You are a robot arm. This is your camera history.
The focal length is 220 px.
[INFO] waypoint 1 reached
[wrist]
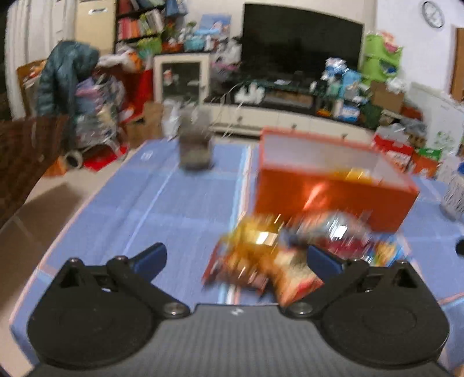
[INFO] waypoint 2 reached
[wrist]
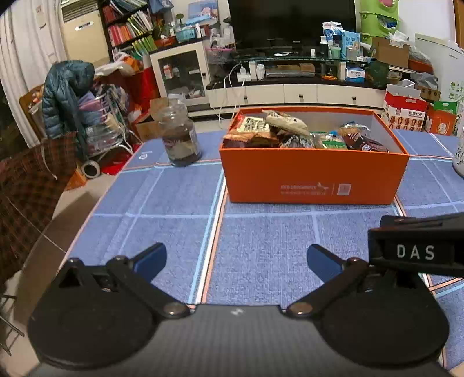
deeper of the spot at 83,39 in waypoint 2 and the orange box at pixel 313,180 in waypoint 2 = The spot at 83,39 in waypoint 2.
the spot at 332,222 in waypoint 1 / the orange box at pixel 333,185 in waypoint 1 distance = 7.4 cm.
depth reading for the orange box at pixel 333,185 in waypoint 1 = 29.7 cm.
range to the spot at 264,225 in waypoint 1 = 27.1 cm.
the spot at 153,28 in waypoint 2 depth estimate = 142.7 cm.
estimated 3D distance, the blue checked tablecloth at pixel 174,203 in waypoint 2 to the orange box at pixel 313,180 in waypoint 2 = 25.0 cm.
